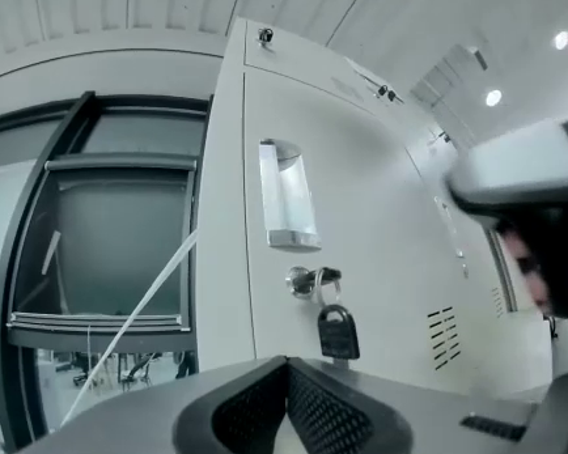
Q: Where in the image do you see a pale grey metal locker door, and how far from the camera (in cm)?
A: (385,232), 19.2 centimeters
Q: quick q: the spot at (220,141) farther from cam than the spot at (187,136)? (Y/N)
A: N
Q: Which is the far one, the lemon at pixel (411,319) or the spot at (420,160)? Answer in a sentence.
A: I can't spot any lemon.
